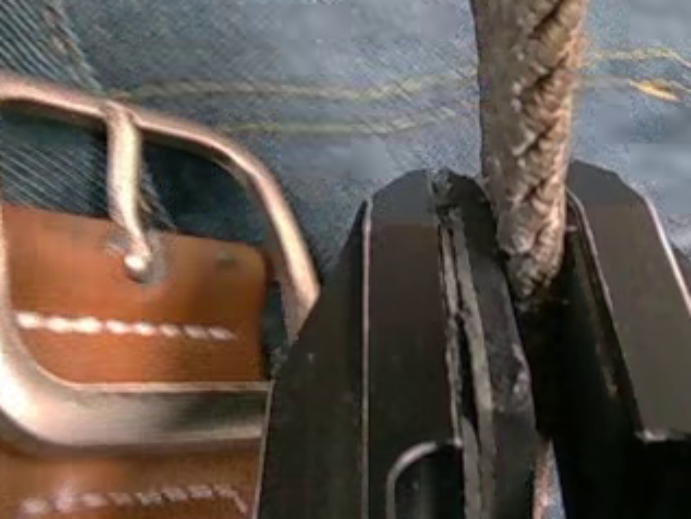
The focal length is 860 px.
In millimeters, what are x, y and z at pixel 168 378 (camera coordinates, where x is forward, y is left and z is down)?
(90, 18, 12)

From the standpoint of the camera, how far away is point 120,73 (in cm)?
11.8

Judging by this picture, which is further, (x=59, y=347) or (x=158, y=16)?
(x=158, y=16)

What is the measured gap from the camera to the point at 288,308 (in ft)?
0.311

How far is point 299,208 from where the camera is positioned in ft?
0.390

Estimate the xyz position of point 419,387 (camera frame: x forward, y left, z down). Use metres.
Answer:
(0.063, -0.005, 0.009)

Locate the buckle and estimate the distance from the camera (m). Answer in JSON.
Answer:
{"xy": [127, 171], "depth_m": 0.103}

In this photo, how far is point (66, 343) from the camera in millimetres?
87

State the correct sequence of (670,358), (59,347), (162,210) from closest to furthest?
1. (670,358)
2. (59,347)
3. (162,210)

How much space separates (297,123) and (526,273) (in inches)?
2.46

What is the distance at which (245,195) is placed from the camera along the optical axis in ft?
0.371

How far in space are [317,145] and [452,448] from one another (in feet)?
0.243

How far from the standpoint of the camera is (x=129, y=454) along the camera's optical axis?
0.281 ft

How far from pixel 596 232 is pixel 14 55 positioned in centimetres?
7.8

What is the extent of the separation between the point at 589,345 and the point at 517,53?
0.076ft

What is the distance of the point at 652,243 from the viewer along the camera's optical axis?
0.070 metres

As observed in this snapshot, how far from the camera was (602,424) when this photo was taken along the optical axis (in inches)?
2.46

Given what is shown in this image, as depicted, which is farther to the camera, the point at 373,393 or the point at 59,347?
the point at 59,347
